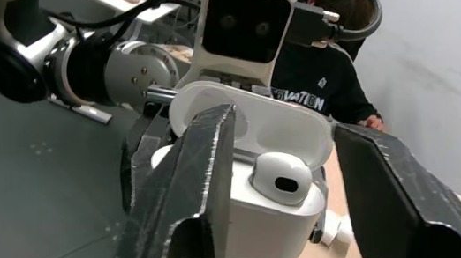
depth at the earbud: 109 mm
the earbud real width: 18 mm
